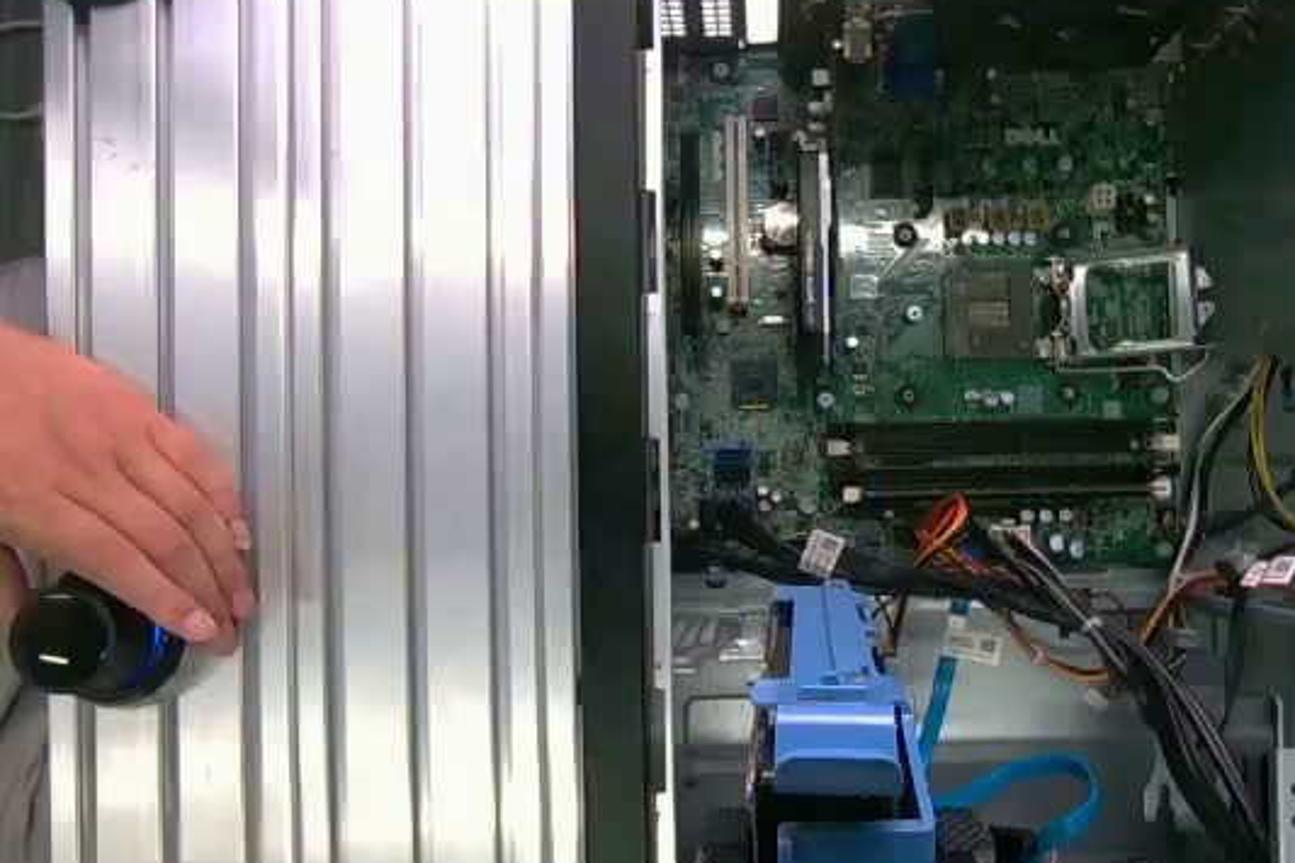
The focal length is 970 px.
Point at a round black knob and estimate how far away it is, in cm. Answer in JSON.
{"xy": [88, 635], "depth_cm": 40.6}
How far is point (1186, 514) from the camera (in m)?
0.445
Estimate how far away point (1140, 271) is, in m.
0.450
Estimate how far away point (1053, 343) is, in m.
0.447
